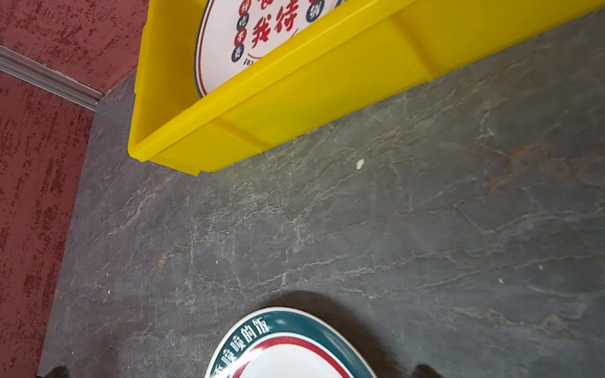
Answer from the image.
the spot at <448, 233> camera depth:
22.9 cm
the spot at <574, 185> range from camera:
20.2 cm
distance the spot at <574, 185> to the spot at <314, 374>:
18.1 cm
